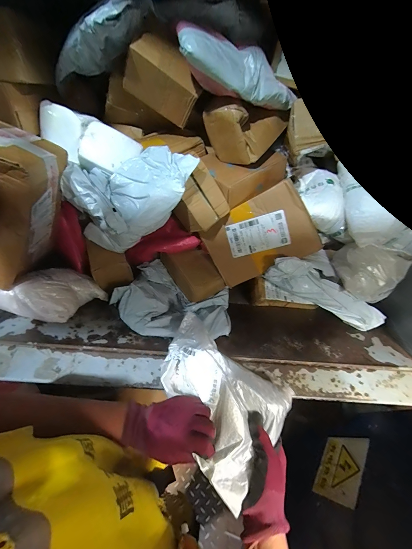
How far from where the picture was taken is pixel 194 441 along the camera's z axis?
32.9 cm

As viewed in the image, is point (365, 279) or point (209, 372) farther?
point (365, 279)

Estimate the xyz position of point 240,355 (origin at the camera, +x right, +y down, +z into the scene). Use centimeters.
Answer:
(6.9, 16.1, 48.9)

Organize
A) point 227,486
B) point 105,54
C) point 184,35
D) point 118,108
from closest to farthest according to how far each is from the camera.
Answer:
point 227,486
point 184,35
point 105,54
point 118,108

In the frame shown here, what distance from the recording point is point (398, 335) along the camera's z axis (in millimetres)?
592

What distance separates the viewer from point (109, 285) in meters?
0.576

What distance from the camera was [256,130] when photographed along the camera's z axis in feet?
1.736

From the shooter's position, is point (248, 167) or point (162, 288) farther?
point (162, 288)

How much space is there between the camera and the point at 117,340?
495mm

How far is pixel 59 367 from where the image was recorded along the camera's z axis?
454 millimetres

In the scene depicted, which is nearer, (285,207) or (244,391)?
(244,391)

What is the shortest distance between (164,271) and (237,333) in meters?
0.248

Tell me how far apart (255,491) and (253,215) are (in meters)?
0.462

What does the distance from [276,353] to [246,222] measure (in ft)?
0.926

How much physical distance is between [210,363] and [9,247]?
40.4 cm

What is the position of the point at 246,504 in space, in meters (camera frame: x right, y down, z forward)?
(0.054, 0.304, 0.323)

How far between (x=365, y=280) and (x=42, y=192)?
25.13 inches

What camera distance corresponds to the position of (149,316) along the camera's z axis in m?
0.524

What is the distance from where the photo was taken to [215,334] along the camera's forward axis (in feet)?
1.658

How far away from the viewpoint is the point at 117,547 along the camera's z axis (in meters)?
0.196

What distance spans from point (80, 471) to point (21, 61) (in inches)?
26.38

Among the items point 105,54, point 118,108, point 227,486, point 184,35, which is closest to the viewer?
point 227,486

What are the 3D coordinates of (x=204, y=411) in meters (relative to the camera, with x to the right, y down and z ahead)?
(-0.002, 0.205, 0.366)
